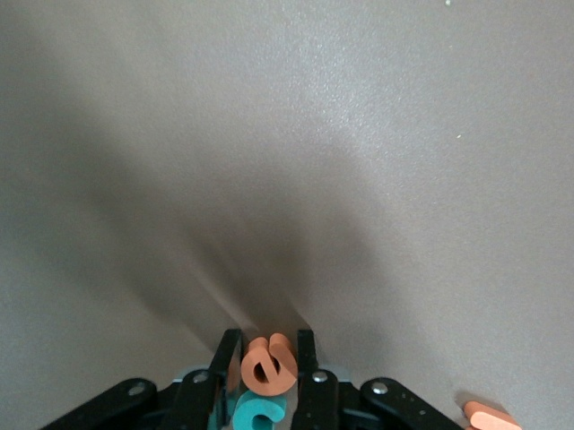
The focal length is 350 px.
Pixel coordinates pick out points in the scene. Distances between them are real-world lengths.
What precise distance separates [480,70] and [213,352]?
0.531ft

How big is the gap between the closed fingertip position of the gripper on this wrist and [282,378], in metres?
0.019

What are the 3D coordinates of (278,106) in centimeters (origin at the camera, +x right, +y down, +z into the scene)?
(-0.4, -4.5, 13.7)

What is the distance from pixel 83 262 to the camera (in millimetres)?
151

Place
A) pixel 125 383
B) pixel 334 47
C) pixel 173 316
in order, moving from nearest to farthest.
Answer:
1. pixel 125 383
2. pixel 334 47
3. pixel 173 316

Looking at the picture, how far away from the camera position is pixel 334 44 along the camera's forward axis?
0.435 ft

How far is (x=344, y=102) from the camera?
0.136 meters

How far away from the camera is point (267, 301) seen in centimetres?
15.2

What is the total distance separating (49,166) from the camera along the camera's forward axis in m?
0.143

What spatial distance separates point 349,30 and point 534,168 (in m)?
0.092

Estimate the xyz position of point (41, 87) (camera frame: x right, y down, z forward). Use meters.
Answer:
(-0.099, -0.053, 0.138)

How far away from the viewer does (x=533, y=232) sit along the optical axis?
0.144m

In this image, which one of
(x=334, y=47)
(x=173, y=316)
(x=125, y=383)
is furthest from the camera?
(x=173, y=316)

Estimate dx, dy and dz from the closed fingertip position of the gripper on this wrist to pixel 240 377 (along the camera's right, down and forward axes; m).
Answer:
(-0.011, 0.008, -0.010)

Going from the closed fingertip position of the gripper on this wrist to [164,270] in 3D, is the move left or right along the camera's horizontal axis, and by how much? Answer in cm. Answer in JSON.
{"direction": "left", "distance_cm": 4.4}

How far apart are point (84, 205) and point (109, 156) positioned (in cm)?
2.4

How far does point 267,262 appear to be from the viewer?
14.9cm

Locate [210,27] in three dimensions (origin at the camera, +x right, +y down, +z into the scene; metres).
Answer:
(-0.030, -0.074, 0.132)

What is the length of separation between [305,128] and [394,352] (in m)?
0.106

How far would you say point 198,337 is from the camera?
15.6cm

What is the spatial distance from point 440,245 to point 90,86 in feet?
0.516

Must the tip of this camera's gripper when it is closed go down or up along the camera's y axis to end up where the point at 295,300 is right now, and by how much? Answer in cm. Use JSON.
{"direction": "up", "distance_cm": 2.7}

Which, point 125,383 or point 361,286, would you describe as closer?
point 125,383

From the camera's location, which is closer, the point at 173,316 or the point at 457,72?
the point at 457,72

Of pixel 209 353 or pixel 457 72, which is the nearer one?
pixel 457 72

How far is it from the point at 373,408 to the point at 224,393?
0.175 ft

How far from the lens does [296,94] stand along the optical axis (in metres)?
0.136
